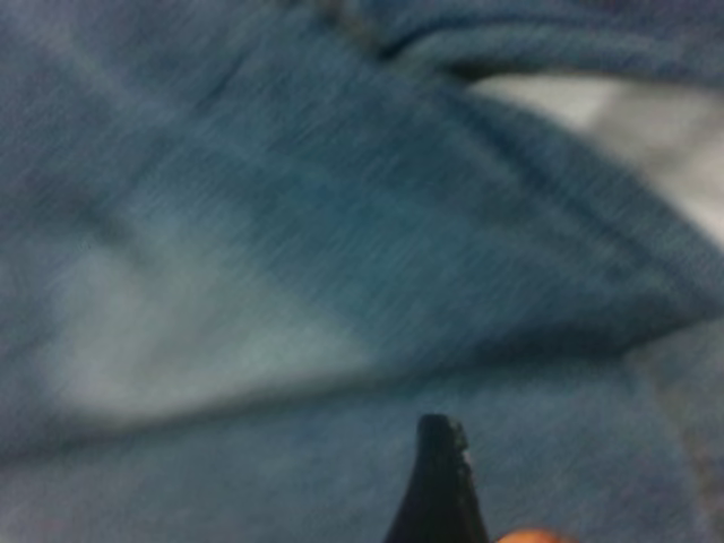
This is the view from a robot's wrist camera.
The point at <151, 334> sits 21.0 centimeters from the camera.
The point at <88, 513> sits 22.3 centimeters from the camera.
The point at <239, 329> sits 20.2 centimeters from the camera.
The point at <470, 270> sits 17.9 centimeters from the camera.
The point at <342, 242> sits 19.0 centimeters from the camera.
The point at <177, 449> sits 21.2 centimeters from the camera.
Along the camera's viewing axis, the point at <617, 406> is 17.1 centimeters out.
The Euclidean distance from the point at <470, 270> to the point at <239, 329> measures 7.0 centimeters.
